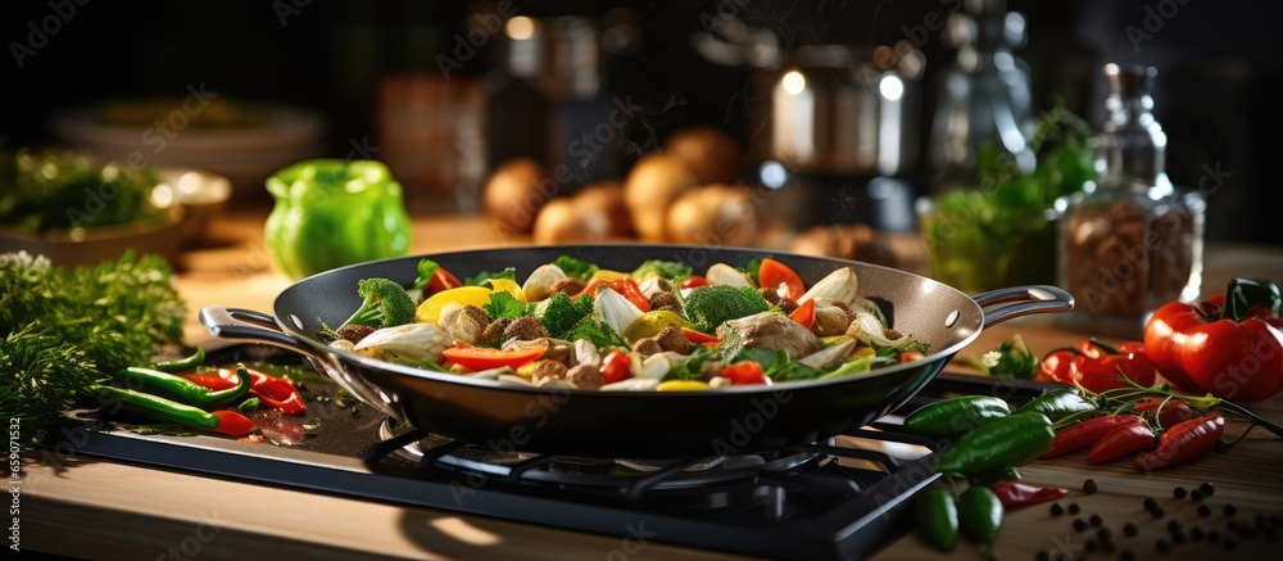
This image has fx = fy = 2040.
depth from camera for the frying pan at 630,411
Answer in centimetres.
87

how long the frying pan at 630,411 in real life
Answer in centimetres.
38

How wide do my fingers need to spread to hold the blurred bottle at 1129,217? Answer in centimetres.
8

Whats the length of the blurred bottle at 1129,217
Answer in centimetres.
16

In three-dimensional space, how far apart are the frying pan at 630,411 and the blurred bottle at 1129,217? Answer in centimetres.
47

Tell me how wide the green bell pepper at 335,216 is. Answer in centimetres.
10

